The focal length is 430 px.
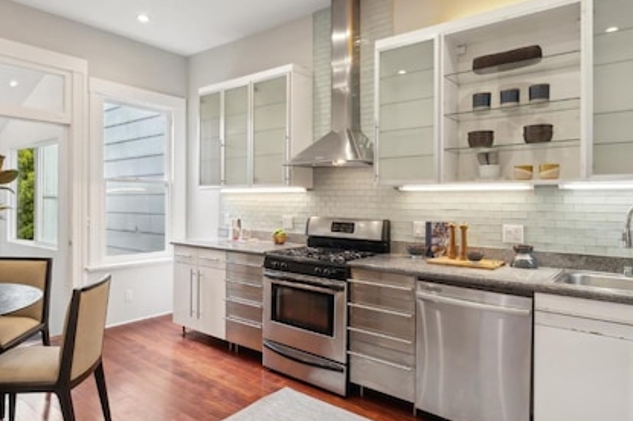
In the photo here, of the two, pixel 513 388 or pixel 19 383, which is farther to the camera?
pixel 513 388

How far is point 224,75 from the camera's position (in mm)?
4799

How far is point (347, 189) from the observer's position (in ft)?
12.9

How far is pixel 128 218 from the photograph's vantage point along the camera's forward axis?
15.6 feet

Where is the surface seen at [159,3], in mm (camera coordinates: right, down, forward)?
(-1437, -1880, 3746)

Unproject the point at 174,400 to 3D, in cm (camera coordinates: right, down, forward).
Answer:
(-99, 131, 289)

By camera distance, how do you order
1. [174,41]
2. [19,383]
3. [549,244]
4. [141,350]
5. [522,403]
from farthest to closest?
[174,41] → [141,350] → [549,244] → [522,403] → [19,383]

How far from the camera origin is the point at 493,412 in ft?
8.37

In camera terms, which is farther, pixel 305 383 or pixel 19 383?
pixel 305 383

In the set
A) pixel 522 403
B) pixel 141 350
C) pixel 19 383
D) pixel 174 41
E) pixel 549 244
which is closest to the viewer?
pixel 19 383

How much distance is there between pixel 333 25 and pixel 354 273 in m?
2.20

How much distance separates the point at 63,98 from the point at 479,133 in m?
3.76

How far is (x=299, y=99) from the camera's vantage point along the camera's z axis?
400cm

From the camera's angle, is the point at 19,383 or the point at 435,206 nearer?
the point at 19,383

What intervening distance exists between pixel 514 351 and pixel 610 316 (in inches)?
19.2

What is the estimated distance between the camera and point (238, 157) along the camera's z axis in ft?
14.3

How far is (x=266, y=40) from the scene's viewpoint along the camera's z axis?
4.47 metres

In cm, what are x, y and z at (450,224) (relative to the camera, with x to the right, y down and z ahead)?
(95, 10, 324)

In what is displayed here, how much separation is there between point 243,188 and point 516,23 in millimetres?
2655

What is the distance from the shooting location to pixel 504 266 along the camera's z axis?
119 inches

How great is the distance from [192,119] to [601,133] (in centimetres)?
403

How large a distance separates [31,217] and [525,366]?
540cm

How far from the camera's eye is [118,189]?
4.60 meters
